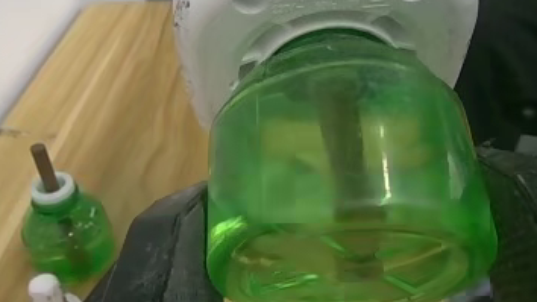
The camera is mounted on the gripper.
Question: Would you mind estimating how wide the small green liquid bottle at x=69, y=234 is (millimetres)?
Answer: about 42 mm

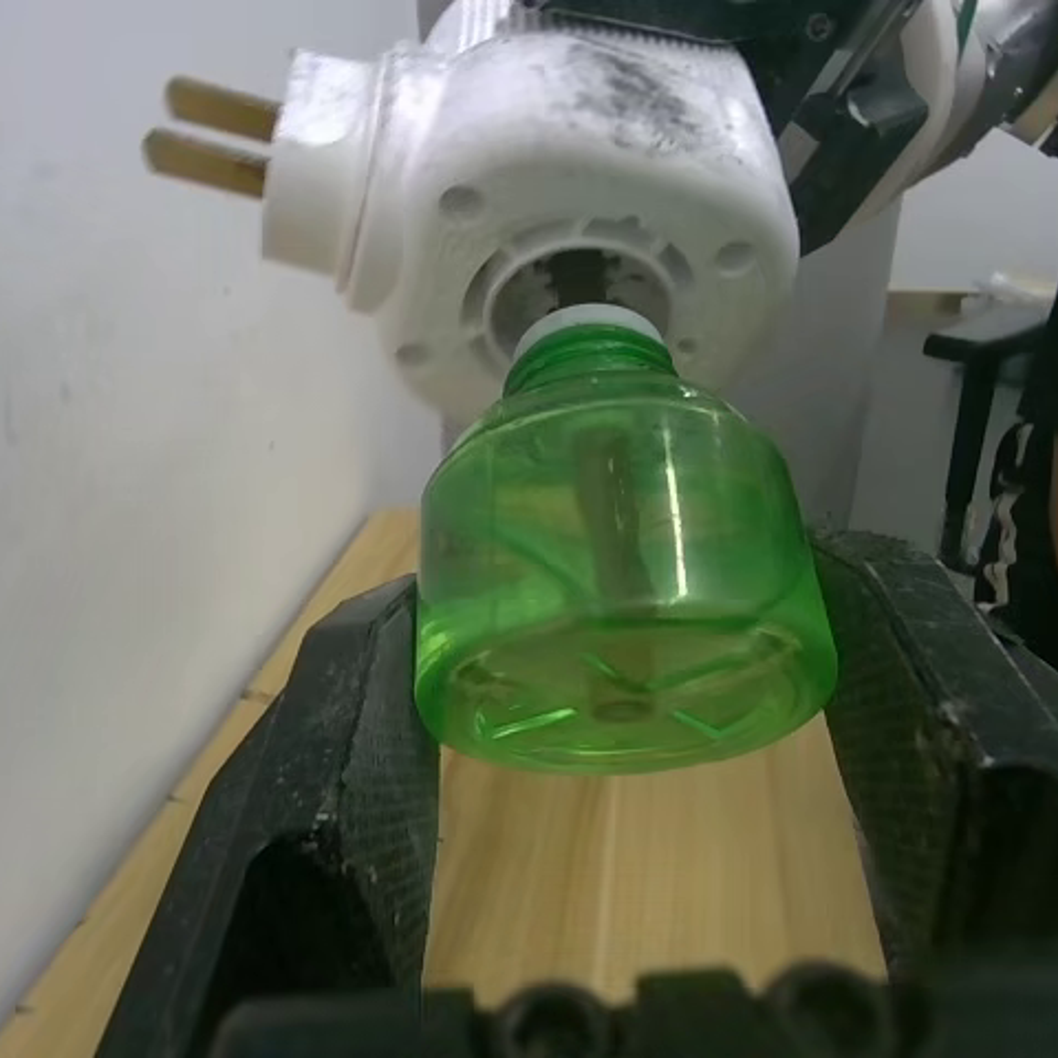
Question: Would you mind estimating how wide the small green bottle is (millimetres)?
Answer: about 40 mm

